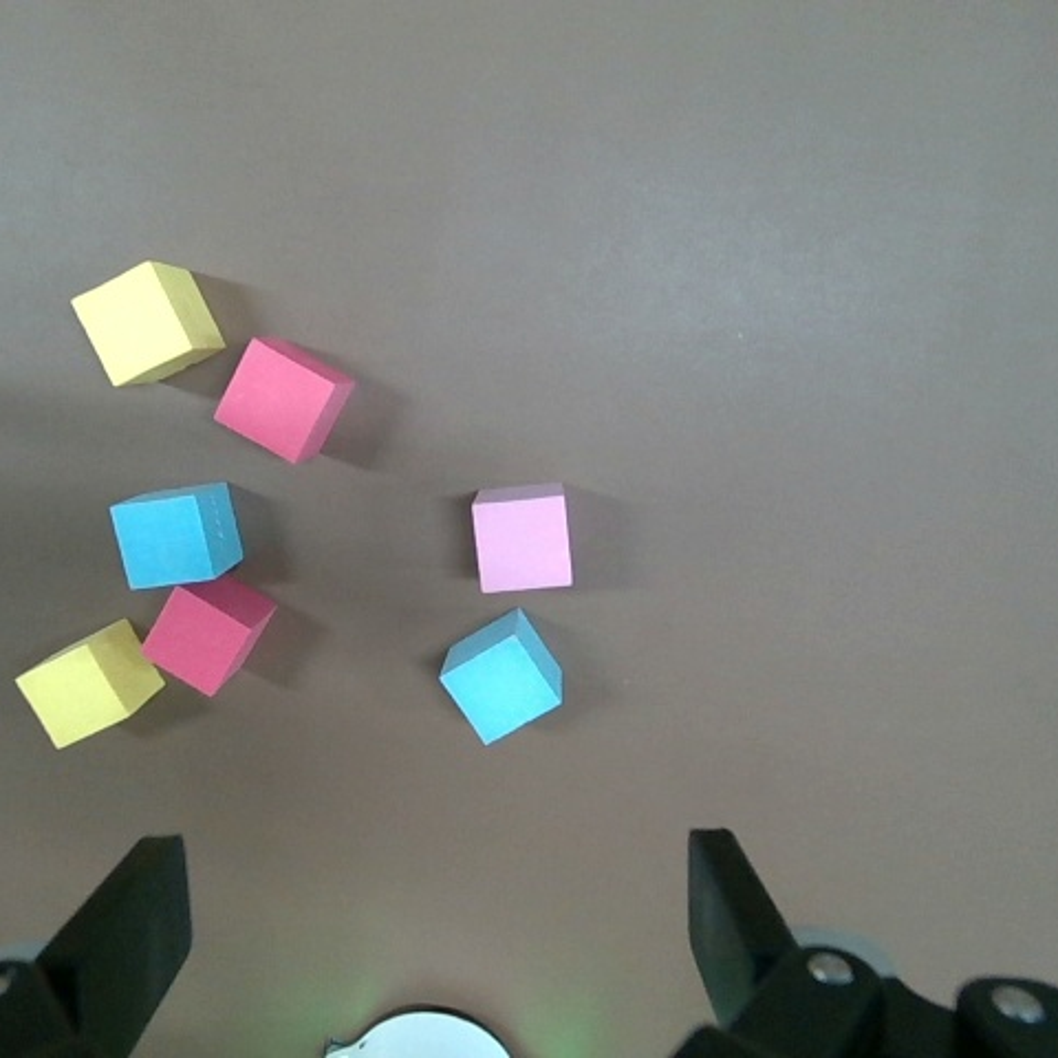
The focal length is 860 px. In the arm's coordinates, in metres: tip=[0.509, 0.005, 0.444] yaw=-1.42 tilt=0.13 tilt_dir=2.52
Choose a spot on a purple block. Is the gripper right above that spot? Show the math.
Purple block: pixel (519, 523)
Spot straight below the gripper: (530, 496)
Offset right in the image ≈ -0.007 m
Offset up in the image ≈ -0.016 m
Image right, in the arm's axes = (cos(yaw), sin(yaw)) = (cos(-1.42), sin(-1.42)) = (0.150, -0.989)
Image up, in the arm's axes = (-sin(yaw), cos(yaw)) = (0.989, 0.150)
Move = offset right × image right + offset up × image up = -0.007 × (0.150, -0.989) + (-0.016) × (0.989, 0.150) = (-0.017, 0.005) m
Goal = tip + move = (0.509, 0.005) + (-0.017, 0.005) = (0.492, 0.010) m
Distance to move = √((-0.017)² + 0.005²) = 0.018 m
Lined up (within 0.02 m)? 0.018 < 0.02, so yes
